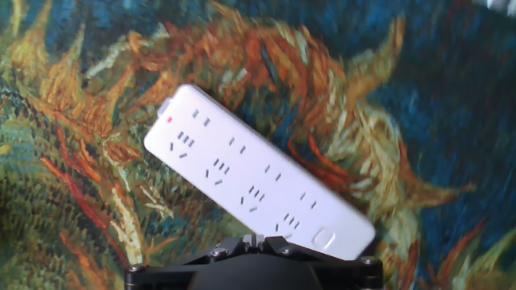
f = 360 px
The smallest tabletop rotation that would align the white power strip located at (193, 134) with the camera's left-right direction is 37 degrees.
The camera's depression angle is 80 degrees.
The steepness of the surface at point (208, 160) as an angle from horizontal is 0 degrees.
